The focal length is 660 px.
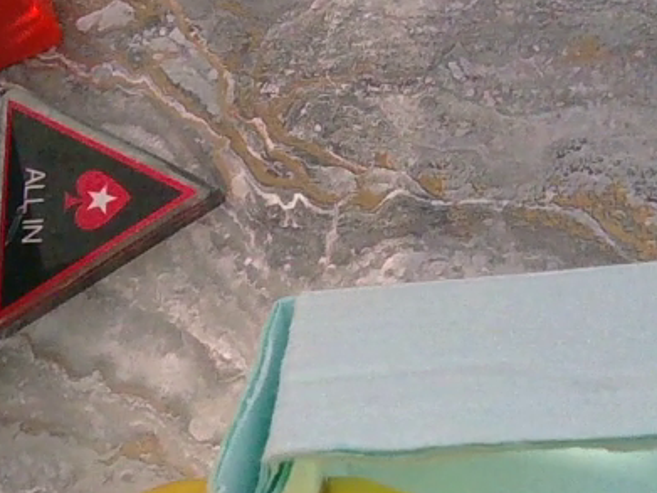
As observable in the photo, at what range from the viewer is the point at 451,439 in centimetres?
7.4

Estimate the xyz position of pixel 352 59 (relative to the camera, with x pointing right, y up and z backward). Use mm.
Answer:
(6, 47, -169)

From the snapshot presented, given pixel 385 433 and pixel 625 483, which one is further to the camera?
pixel 625 483

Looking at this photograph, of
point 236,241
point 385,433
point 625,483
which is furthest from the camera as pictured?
point 236,241

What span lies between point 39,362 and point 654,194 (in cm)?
15.0

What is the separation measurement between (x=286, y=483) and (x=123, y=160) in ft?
0.36

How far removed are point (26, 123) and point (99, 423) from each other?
7.8 cm

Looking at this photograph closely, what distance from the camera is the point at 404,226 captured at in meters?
0.16

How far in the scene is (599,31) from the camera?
0.17 meters

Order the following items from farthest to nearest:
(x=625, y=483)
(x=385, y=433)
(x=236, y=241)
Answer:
(x=236, y=241) → (x=625, y=483) → (x=385, y=433)

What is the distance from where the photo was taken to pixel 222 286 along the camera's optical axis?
158 mm

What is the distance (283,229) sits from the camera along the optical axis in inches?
6.29

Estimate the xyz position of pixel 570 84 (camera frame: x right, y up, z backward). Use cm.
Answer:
(5.6, 3.8, -16.3)

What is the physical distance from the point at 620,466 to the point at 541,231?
52 millimetres

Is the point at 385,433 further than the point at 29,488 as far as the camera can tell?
No

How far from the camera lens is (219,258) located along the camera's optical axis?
0.16 metres

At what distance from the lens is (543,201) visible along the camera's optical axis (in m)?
0.16

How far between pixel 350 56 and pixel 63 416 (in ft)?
0.37

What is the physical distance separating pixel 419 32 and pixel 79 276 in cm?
10.3

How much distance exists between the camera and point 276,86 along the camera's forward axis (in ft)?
0.55

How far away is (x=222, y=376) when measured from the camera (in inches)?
6.00

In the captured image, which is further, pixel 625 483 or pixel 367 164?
pixel 367 164

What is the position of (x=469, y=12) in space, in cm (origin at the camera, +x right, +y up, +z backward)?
(3.4, 5.8, -16.9)
